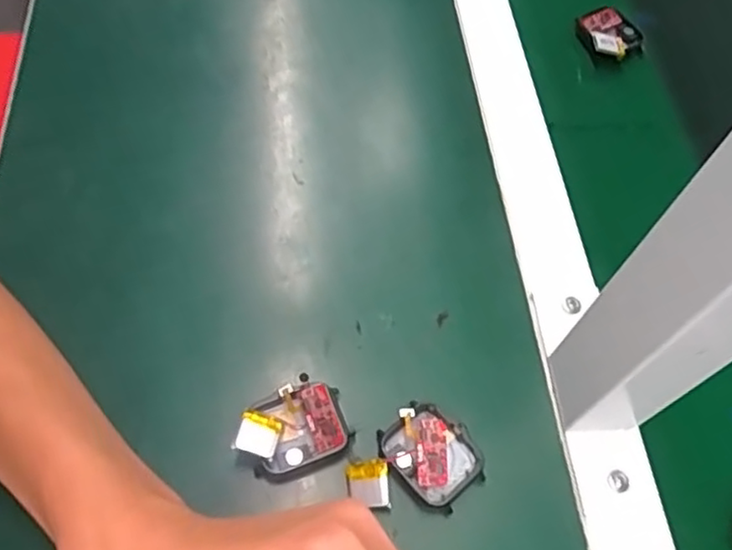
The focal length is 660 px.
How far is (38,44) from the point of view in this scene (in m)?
0.435

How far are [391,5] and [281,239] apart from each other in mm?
291

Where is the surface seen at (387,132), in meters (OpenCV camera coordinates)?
(0.022, -0.148, 0.692)

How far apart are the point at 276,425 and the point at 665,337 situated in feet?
0.566

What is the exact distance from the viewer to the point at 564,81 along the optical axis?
0.465 meters

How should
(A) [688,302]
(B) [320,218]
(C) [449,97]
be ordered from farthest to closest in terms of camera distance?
(B) [320,218] → (C) [449,97] → (A) [688,302]

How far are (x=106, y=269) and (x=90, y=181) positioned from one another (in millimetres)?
66

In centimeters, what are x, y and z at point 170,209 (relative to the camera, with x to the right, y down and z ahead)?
(-11.2, -3.8, 38.1)

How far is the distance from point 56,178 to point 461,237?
18.64 inches

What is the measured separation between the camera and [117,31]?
1.468ft

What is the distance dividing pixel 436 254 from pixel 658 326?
546mm

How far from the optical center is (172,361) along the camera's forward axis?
1.124 feet

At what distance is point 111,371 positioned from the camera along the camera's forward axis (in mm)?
337

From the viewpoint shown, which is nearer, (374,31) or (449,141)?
(374,31)

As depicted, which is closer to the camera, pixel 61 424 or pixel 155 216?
pixel 61 424

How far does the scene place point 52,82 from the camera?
0.430 meters

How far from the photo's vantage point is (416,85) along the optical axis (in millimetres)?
645

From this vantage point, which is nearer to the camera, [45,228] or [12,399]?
[12,399]

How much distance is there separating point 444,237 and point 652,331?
530 millimetres

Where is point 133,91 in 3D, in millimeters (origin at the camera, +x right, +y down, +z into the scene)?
(-150, -118, 429)

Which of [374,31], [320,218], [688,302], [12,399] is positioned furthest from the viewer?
[320,218]

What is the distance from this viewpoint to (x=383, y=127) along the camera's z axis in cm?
68.8

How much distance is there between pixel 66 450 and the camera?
25.2 cm
